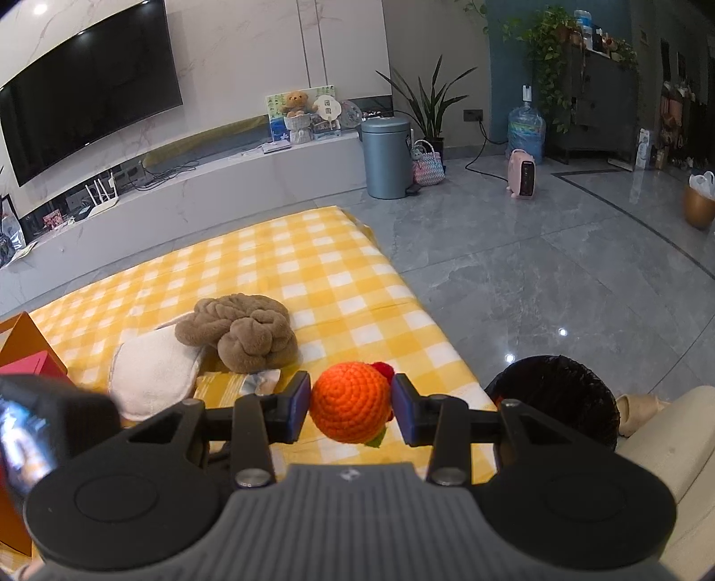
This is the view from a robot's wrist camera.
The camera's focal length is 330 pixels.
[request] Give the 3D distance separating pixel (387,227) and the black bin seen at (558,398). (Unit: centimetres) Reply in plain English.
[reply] My estimate is 102.4 cm.
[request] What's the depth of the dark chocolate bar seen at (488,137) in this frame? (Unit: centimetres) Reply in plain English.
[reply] I don't see the dark chocolate bar anywhere in the frame.
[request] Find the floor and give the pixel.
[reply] (536,277)
